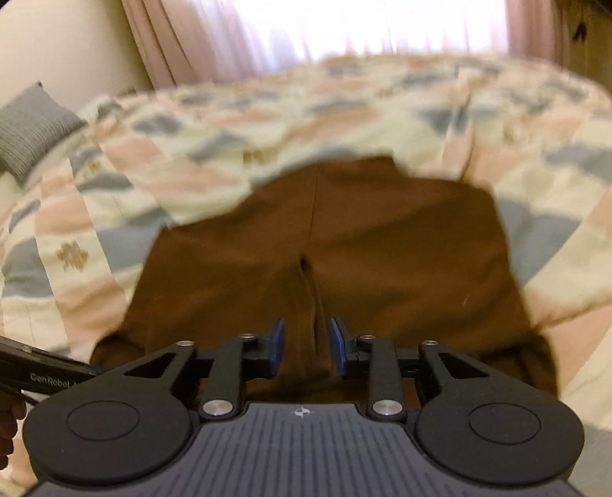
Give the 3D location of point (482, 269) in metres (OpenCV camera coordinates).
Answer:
(0.141, 0.010, 0.195)

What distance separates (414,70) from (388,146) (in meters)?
0.464

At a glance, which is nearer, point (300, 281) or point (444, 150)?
point (300, 281)

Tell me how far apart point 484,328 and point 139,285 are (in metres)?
0.340

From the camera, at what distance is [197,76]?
1451 millimetres

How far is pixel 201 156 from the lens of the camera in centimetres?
50.2

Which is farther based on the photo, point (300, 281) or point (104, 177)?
point (104, 177)

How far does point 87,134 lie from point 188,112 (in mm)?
468

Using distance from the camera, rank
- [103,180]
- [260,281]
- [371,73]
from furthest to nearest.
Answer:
[371,73], [103,180], [260,281]

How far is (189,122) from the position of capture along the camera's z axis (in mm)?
661

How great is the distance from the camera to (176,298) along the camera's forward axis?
9.70 inches

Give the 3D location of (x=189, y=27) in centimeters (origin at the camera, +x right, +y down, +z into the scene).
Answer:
(-68.0, -136.4, 117.7)

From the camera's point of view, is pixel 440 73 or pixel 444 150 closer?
pixel 444 150

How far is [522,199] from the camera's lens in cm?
25.8

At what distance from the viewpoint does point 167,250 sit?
12.46 inches

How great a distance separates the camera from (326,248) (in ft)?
0.831

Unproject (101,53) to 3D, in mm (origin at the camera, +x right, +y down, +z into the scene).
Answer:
(-1176, -1184, 1012)

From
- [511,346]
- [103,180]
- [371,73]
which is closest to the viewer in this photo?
[511,346]

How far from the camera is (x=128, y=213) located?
405mm

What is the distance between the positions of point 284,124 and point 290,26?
117.7 cm

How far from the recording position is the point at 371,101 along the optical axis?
1.734 feet

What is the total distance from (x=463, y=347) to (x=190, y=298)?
22.3 cm
